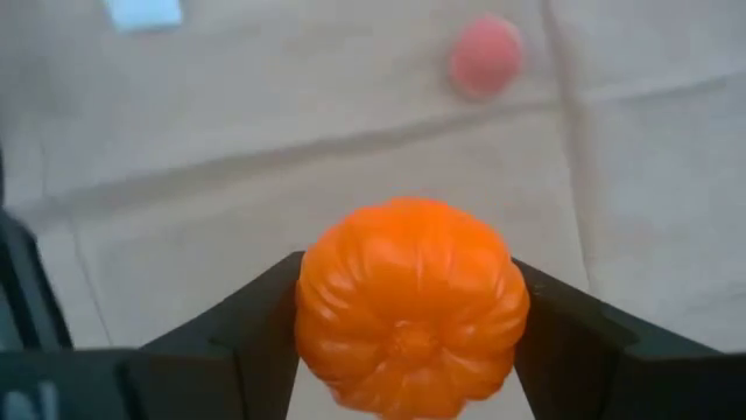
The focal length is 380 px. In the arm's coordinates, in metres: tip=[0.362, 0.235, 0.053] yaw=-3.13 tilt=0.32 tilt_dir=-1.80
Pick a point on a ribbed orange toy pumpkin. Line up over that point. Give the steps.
Ribbed orange toy pumpkin: pixel (407, 305)
Going straight down, the gripper lands at: (408, 271)
Offset right in the image ≈ -0.005 m
Offset up in the image ≈ 0.000 m
Image right, in the arm's axes = (cos(yaw), sin(yaw)) = (cos(-3.13), sin(-3.13)) = (-1.000, -0.012)
Image up, in the arm's axes = (-sin(yaw), cos(yaw)) = (0.012, -1.000)
Move = offset right · image right + offset up · image up = -0.005 · (-1.000, -0.012) + 0.000 · (0.012, -1.000) = (0.005, 0.000) m
Target = tip + move = (0.362, 0.235) + (0.005, 0.000) = (0.367, 0.235) m
Distance to move = √(0.005² + 0.000²) = 0.005 m
Lined up before the move (within 0.02 m)? 0.005 < 0.02, so yes
